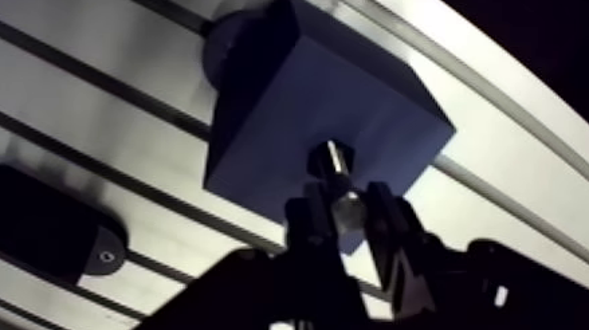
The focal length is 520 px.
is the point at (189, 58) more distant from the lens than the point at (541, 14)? no
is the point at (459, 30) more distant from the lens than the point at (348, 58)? yes
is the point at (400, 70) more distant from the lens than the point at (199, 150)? no
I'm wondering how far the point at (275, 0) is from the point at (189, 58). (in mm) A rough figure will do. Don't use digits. fifty-one millimetres
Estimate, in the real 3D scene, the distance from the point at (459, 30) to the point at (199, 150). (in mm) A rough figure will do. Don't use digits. one hundred fifty-three millimetres
